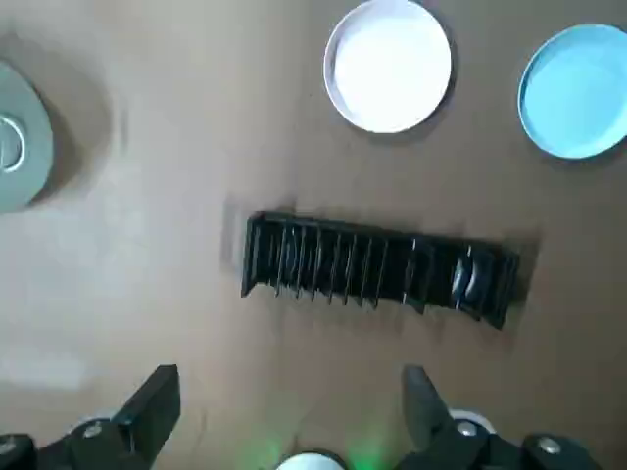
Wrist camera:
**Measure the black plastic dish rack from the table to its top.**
About 59 millimeters.

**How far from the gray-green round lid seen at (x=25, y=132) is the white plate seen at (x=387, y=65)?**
About 523 millimeters.

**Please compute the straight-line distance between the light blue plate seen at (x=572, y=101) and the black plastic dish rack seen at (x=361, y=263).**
About 401 millimeters.

